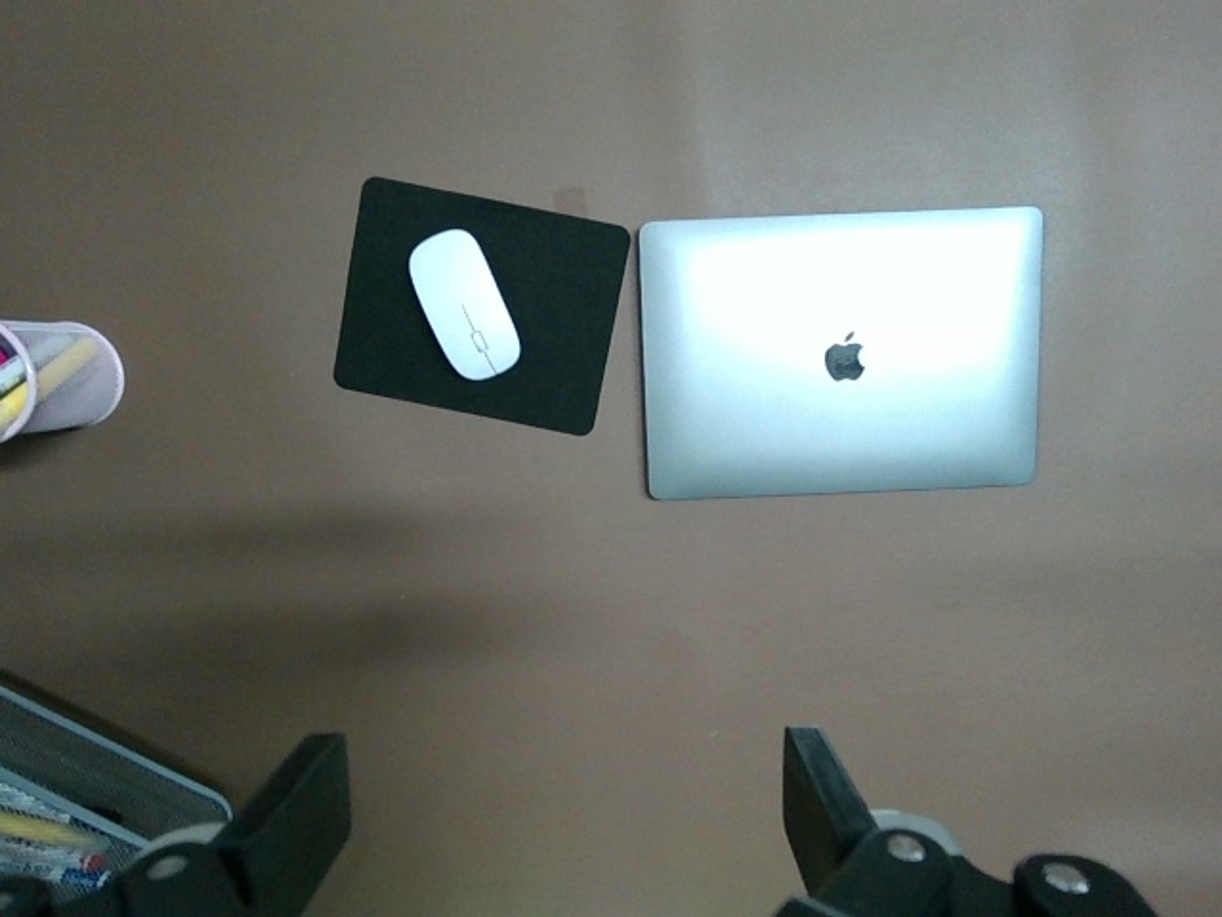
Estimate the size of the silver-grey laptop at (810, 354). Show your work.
Actual size ≈ 30.2 cm
Edges: (643, 361), (1038, 345)
Apparent size = √((1038 − 643)² + (361 − 345)²) = 395 px
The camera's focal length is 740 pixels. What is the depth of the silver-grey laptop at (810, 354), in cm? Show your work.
Depth = focal length × actual size / apparent size = 740 × 30.2 / 395 = 56.6 cm
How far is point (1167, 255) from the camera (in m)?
0.56
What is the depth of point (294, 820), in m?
0.12
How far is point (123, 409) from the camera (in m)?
0.58
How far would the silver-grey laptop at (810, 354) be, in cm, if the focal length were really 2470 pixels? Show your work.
Depth = focal length × actual size / apparent size = 2470 × 30.2 / 395 = 188.8 cm
